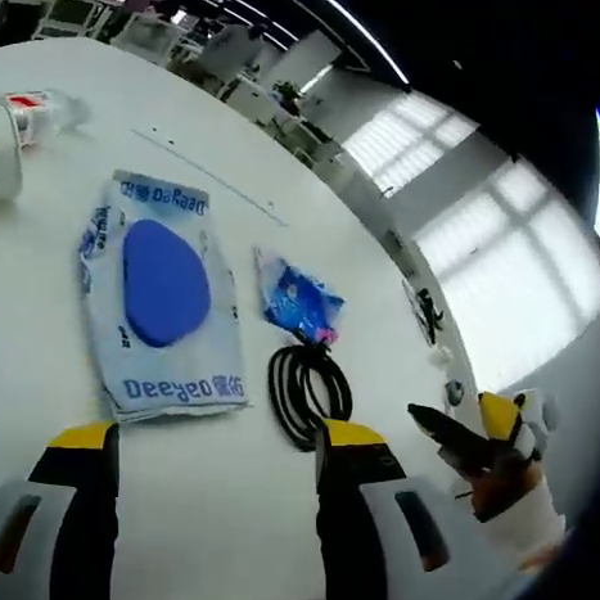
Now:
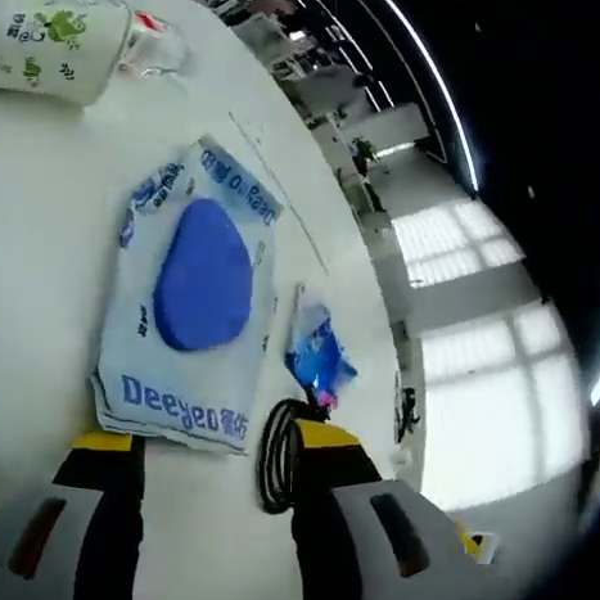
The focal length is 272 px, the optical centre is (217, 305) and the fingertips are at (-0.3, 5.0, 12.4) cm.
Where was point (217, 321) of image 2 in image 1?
[185, 311]
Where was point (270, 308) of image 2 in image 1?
[228, 282]
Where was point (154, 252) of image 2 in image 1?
[114, 283]
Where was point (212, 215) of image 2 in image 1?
[149, 231]
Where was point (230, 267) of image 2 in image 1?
[180, 264]
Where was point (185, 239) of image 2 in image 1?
[133, 262]
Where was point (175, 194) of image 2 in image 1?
[112, 231]
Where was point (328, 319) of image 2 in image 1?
[287, 267]
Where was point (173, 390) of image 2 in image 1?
[165, 377]
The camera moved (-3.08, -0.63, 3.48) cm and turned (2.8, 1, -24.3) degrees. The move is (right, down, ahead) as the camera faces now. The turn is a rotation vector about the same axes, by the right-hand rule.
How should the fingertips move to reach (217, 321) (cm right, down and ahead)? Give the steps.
In image 1: (185, 311)
Lens distortion: small
Without the rotation = (185, 311) rotated by (-2.8, -1, 24.3) degrees = (178, 309)
Shift in x = 178 - 217 = -39 px
Pixels from centre = 178 - 217 = -39 px
Depth = (focal length * move right - pixels from centre * move ahead) / shift = (272 * (-3.08) - (-39) * 3.48) / (-39) = (-837.76 - (-135.72)) / (-39) = -702.04 / (-39) = 18.0 cm
Right of the camera = (x - centre x) * depth / focal length = (217 - 217) * 18.0 / 272 = 0.0 cm
Down from the camera = (y - centre y) * depth / focal length = (321 - 305) * 18.0 / 272 = 1.1 cm
Offset = (right, down, depth) - fingertips = (0.0, 1.1, 18.0) - (-0.3, 5.0, 12.4) = (0.3, -3.9, 5.6) cm
Between the fingers? no
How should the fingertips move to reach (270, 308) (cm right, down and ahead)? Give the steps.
In image 1: (228, 282)
Lens distortion: small
Without the rotation = (228, 282) rotated by (-2.8, -1, 24.3) degrees = (229, 301)
Shift in x = 229 - 270 = -41 px
Pixels from centre = 229 - 217 = 12 px
Depth = (focal length * move right - pixels from centre * move ahead) / shift = (272 * (-3.08) - 12 * 3.48) / (-41) = (-837.76 - 41.76) / (-41) = -879.52 / (-41) = 21.5 cm
Right of the camera = (x - centre x) * depth / focal length = (270 - 217) * 21.5 / 272 = 4.2 cm
Down from the camera = (y - centre y) * depth / focal length = (308 - 305) * 21.5 / 272 = 0.2 cm
Offset = (right, down, depth) - fingertips = (4.2, 0.2, 21.5) - (-0.3, 5.0, 12.4) = (4.5, -4.8, 9.1) cm
Between the fingers? no
